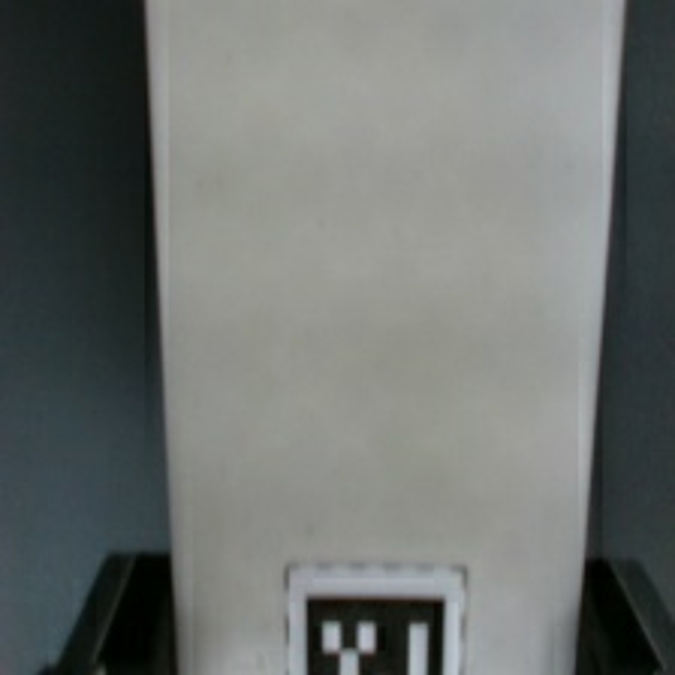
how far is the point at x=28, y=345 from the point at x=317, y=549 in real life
6.8 centimetres
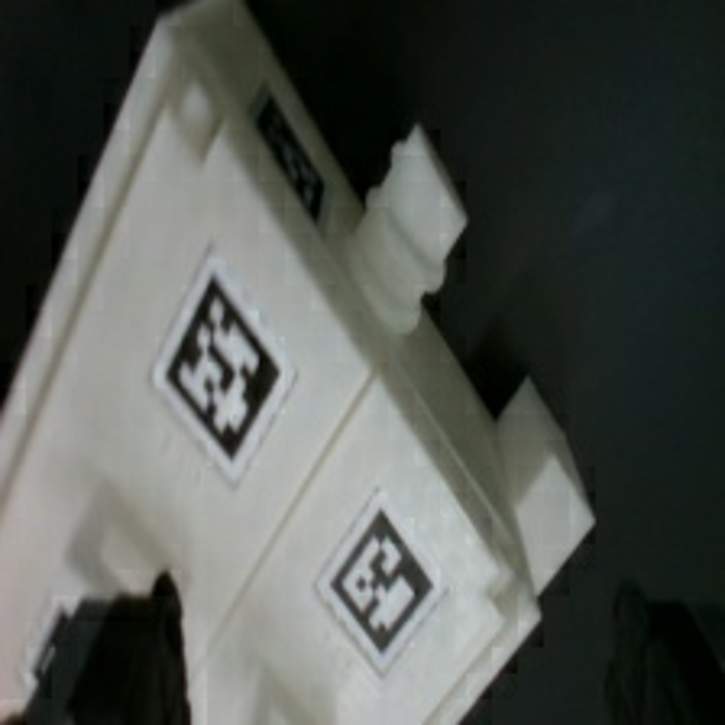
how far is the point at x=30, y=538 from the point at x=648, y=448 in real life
20.0 centimetres
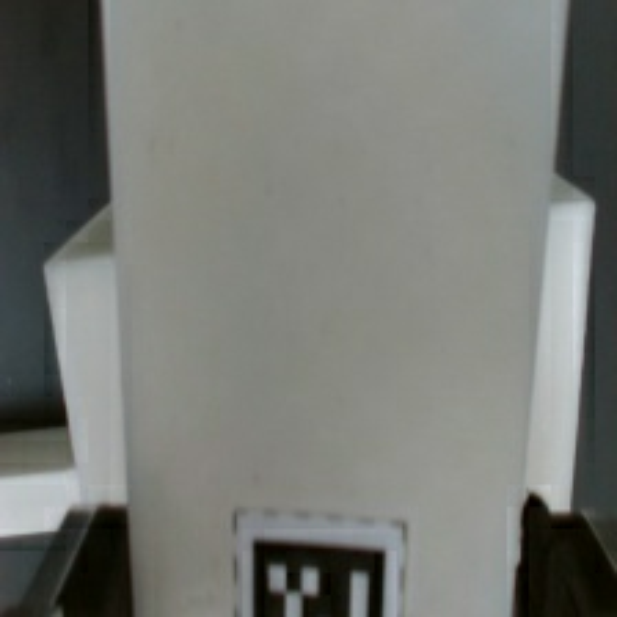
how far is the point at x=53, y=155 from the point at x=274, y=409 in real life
21.1 centimetres
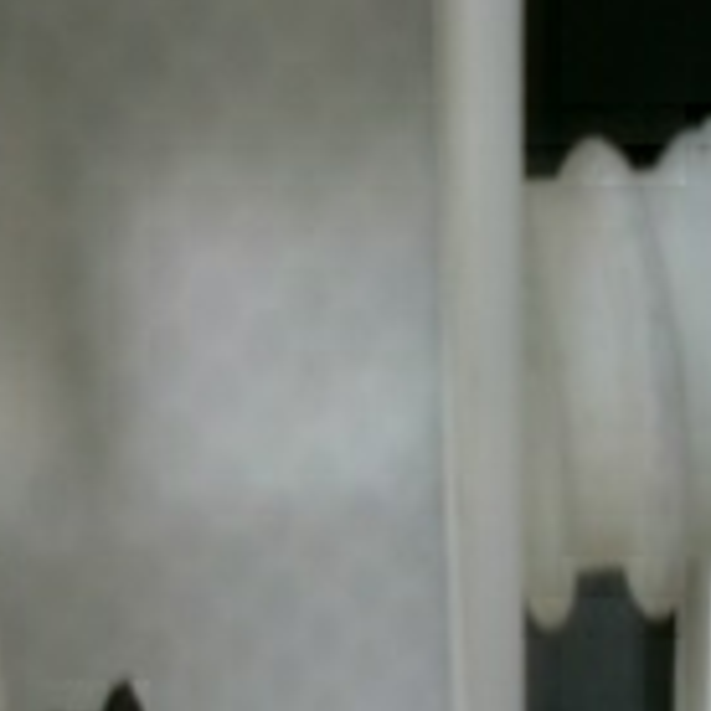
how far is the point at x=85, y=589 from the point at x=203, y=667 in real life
1.6 centimetres
